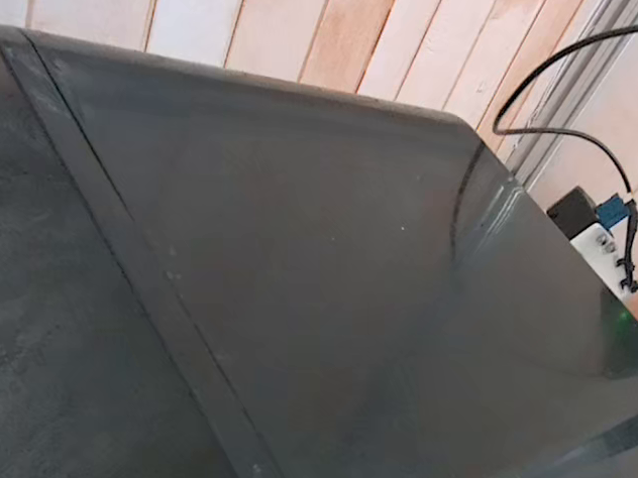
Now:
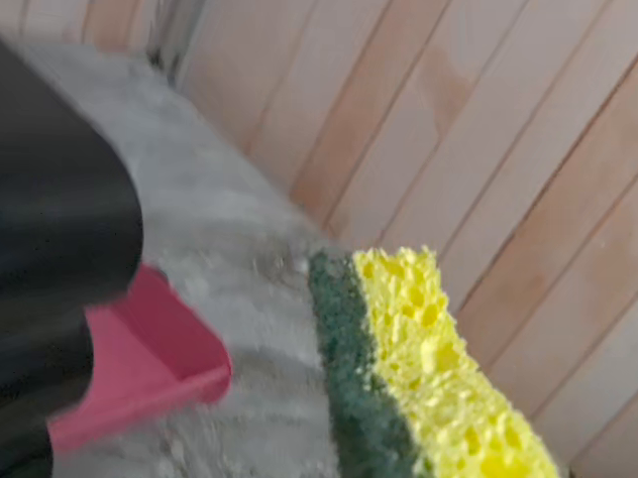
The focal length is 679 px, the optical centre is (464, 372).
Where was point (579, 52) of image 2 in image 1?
out of view
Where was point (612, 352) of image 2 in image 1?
out of view
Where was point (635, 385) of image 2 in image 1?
out of view
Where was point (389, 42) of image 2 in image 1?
out of view
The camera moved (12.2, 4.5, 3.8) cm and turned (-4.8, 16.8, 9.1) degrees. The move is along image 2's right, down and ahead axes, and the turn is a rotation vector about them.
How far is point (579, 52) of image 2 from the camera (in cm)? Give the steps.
Same point in image 1: out of view, so can't triangulate
Estimated depth ~ 63.9 cm
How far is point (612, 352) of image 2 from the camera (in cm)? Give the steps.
Same point in image 1: out of view, so can't triangulate
Estimated depth ~ 69.8 cm
